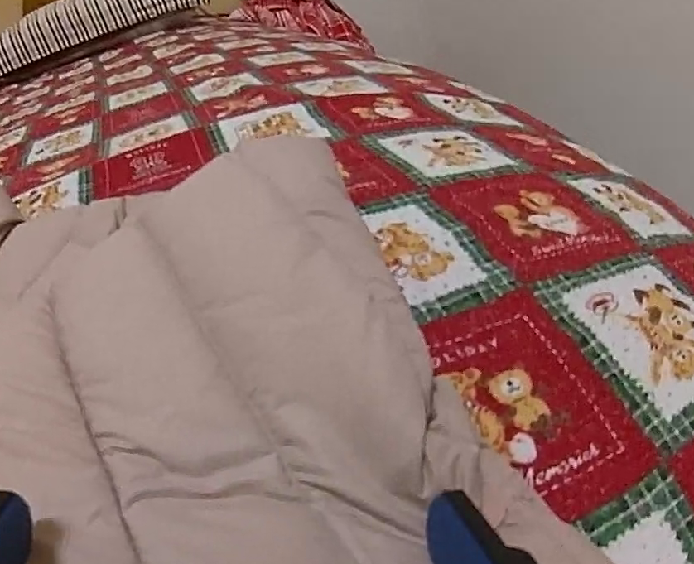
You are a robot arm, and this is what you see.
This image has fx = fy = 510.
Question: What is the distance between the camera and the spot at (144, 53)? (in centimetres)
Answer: 82.1cm

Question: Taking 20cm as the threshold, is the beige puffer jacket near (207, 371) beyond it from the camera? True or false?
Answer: False

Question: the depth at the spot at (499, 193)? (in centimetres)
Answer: 28.1cm

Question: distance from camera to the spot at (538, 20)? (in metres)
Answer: 1.182m

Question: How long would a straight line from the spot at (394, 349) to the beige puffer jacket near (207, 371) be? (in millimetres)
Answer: 54mm

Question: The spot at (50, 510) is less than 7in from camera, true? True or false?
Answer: True

